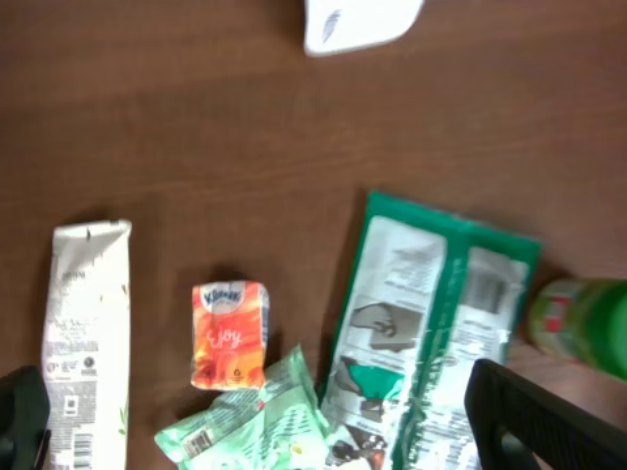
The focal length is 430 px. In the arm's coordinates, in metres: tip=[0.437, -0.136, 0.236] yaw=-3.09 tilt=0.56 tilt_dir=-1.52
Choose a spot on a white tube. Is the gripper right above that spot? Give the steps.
White tube: pixel (85, 350)
Spot straight below the gripper: (258, 311)
Error right in the picture: about -0.124 m
Error up in the picture: about -0.029 m
Picture right, in the arm's axes = (cos(yaw), sin(yaw)) = (cos(-3.09), sin(-3.09)) = (-0.999, -0.052)
Picture up, in the arm's axes = (-sin(yaw), cos(yaw)) = (0.052, -0.999)
Move = error right * picture right + error up * picture up = -0.124 * (-0.999, -0.052) + (-0.029) * (0.052, -0.999) = (0.122, 0.035) m
Goal = tip + move = (0.437, -0.136) + (0.122, 0.035) = (0.559, -0.101) m
Length of the move = sqrt(0.122^2 + 0.035^2) = 0.127 m
Lined up (within 0.02 m)? 0.127 >= 0.02, so no
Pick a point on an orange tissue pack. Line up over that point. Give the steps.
Orange tissue pack: pixel (230, 304)
Spot straight below the gripper: (258, 311)
Error right in the picture: about -0.020 m
Error up in the picture: about 0.005 m
Picture right, in the arm's axes = (cos(yaw), sin(yaw)) = (cos(-3.09), sin(-3.09)) = (-0.999, -0.052)
Picture up, in the arm's axes = (-sin(yaw), cos(yaw)) = (0.052, -0.999)
Move = error right * picture right + error up * picture up = -0.020 * (-0.999, -0.052) + 0.005 * (0.052, -0.999) = (0.020, -0.004) m
Goal = tip + move = (0.437, -0.136) + (0.020, -0.004) = (0.457, -0.140) m
Length of the move = sqrt(0.020^2 + (-0.004)^2) = 0.02040 m
Already lined up (within 0.02 m)? 0.02040 >= 0.02, so no
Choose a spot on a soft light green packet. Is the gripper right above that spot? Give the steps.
Soft light green packet: pixel (260, 430)
Spot straight below the gripper: (258, 311)
Error right in the picture: about 0.003 m
Error up in the picture: about -0.083 m
Picture right, in the arm's axes = (cos(yaw), sin(yaw)) = (cos(-3.09), sin(-3.09)) = (-0.999, -0.052)
Picture up, in the arm's axes = (-sin(yaw), cos(yaw)) = (0.052, -0.999)
Move = error right * picture right + error up * picture up = 0.003 * (-0.999, -0.052) + (-0.083) * (0.052, -0.999) = (-0.007, 0.083) m
Goal = tip + move = (0.437, -0.136) + (-0.007, 0.083) = (0.430, -0.053) m
Length of the move = sqrt((-0.007)^2 + 0.083^2) = 0.083 m
Lined up (within 0.02 m)? 0.083 >= 0.02, so no
